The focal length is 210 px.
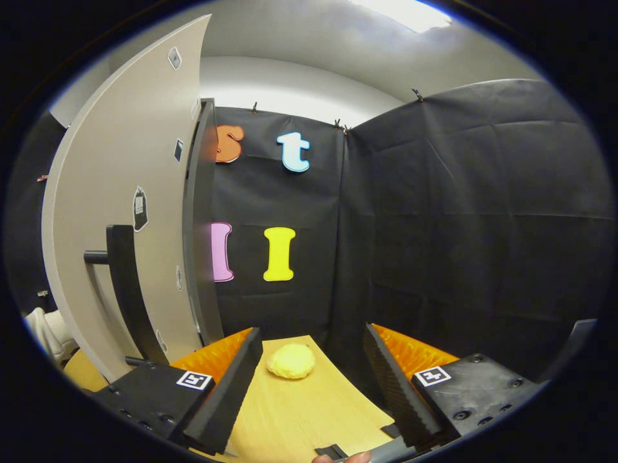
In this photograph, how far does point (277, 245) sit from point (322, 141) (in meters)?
0.67

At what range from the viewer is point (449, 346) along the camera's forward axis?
1.407 feet

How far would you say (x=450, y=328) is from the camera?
1.472ft

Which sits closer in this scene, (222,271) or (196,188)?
(196,188)

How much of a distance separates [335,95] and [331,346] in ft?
5.98

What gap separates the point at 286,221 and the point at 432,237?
2.029ft

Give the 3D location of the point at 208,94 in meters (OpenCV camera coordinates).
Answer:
(-0.556, -0.867, 0.795)

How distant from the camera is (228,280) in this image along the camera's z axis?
83.1 cm

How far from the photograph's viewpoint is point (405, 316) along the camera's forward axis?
0.62m

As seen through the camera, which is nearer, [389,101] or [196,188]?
[196,188]

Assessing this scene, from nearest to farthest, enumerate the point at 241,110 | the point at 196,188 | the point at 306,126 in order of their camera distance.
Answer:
the point at 196,188 < the point at 241,110 < the point at 306,126

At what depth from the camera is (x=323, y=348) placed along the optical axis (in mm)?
1038

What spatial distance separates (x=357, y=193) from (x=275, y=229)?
42.4 centimetres

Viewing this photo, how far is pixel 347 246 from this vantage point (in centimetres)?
96.5

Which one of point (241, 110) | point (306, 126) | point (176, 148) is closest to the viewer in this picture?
point (176, 148)

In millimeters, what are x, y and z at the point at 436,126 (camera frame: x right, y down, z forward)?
(437, -415, 517)

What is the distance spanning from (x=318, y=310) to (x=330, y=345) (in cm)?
28.6

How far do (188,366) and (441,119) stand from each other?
845 millimetres

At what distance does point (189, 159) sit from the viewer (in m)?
0.32

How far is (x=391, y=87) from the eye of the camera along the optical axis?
132.1cm

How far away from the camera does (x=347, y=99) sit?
1156 mm

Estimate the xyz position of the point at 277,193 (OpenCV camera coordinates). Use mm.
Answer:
(-145, -194, 913)

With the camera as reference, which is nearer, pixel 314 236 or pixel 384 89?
pixel 314 236
